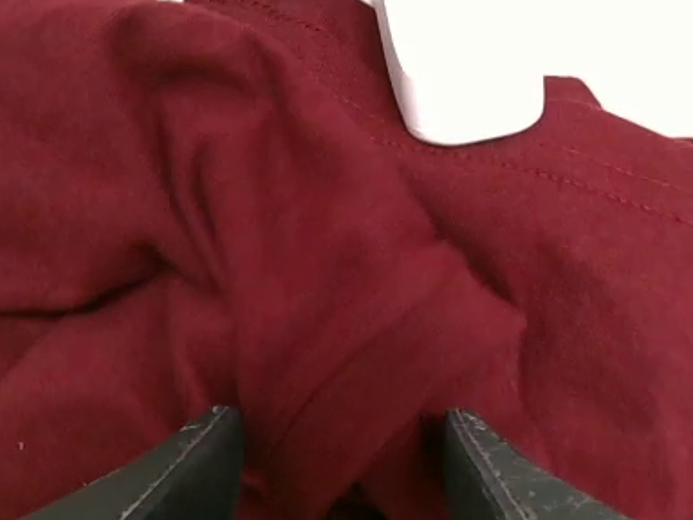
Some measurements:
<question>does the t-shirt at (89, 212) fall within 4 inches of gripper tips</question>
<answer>Yes.</answer>
